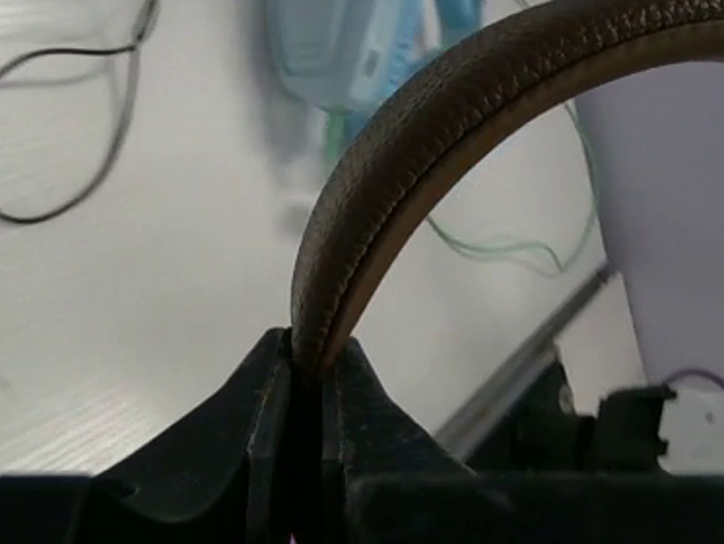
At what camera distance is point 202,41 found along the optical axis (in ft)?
1.41

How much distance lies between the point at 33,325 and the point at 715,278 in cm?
72.6

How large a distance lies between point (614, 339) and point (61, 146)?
0.68 metres

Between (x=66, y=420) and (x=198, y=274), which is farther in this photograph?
(x=198, y=274)

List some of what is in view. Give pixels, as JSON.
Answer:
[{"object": "band", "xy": [492, 78]}]

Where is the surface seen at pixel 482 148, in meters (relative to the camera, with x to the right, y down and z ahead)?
(0.019, -0.019, 0.120)

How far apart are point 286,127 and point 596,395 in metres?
0.50

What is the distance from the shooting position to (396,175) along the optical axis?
11.9cm

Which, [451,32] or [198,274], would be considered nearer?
[198,274]

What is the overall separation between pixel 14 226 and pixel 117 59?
105 mm

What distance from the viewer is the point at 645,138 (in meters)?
0.82

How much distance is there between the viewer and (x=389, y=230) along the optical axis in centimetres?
11.9

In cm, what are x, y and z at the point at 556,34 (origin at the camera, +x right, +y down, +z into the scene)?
(3.1, -3.8, 12.0)

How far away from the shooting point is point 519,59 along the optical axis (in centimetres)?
11.9

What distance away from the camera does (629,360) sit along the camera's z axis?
0.90m

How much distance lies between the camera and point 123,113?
38.6 centimetres

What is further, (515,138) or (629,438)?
(515,138)

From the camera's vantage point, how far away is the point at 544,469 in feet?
2.08
